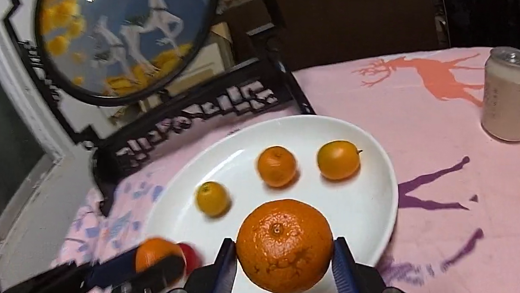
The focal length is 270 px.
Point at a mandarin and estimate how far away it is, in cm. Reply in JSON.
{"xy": [284, 239], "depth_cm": 10.6}
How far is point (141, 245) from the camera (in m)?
0.165
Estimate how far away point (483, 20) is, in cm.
60.1
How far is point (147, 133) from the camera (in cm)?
38.7
